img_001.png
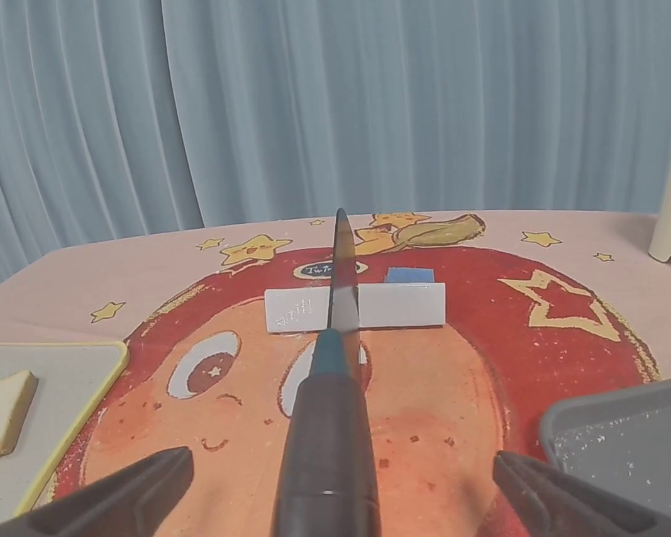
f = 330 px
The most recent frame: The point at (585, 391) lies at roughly 5.1 inches from the camera.
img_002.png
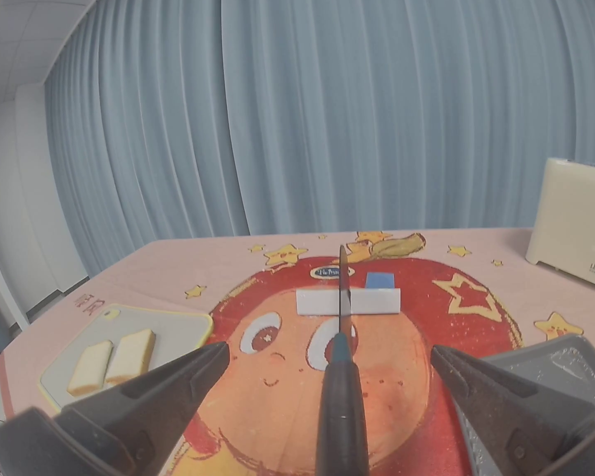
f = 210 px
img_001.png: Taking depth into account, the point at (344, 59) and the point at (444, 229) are 25.3 inches apart.
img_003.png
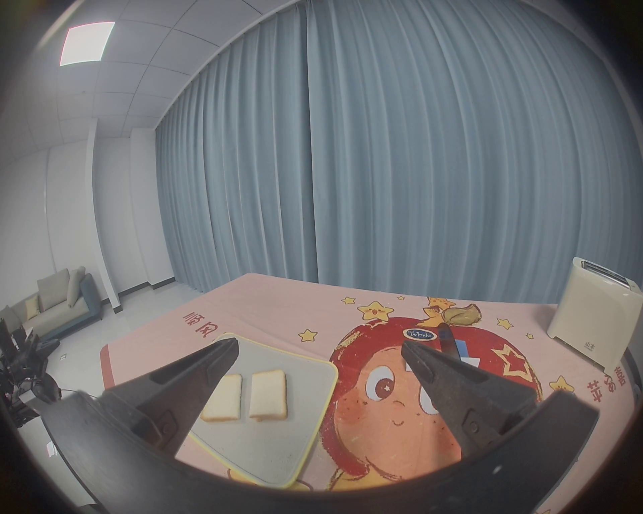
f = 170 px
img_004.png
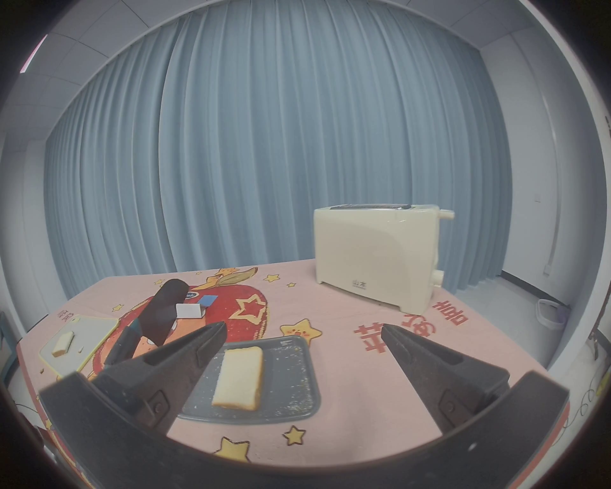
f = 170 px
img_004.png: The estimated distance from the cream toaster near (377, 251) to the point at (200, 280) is 17.7 inches.
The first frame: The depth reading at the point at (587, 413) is 4.3 inches.
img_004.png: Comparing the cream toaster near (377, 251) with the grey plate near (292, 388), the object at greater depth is the cream toaster.
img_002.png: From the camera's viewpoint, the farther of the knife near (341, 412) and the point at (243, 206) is the point at (243, 206).
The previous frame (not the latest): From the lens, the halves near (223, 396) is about 7.1 inches away.
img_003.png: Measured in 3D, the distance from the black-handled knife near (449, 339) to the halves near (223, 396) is 13.0 inches.
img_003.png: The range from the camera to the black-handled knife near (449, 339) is 7.9 inches.
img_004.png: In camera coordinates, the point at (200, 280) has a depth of 16.3 inches.
